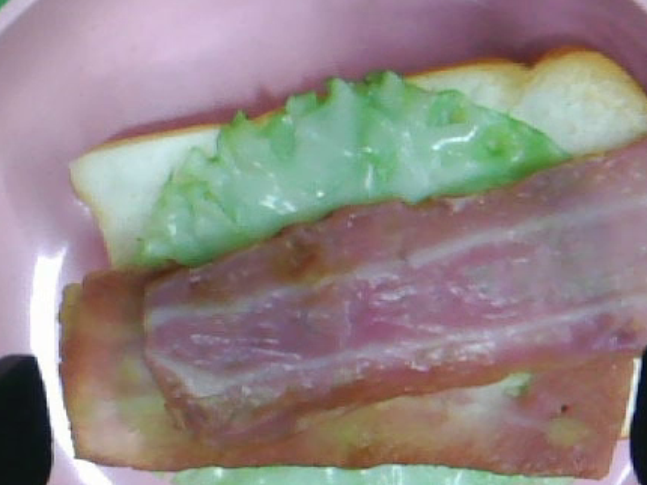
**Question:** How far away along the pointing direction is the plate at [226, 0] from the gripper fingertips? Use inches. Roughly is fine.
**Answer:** 3 inches

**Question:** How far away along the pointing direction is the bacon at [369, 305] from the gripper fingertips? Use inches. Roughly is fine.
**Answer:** 2 inches

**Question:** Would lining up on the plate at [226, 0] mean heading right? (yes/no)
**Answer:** no

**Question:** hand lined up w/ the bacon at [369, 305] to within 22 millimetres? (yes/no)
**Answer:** yes

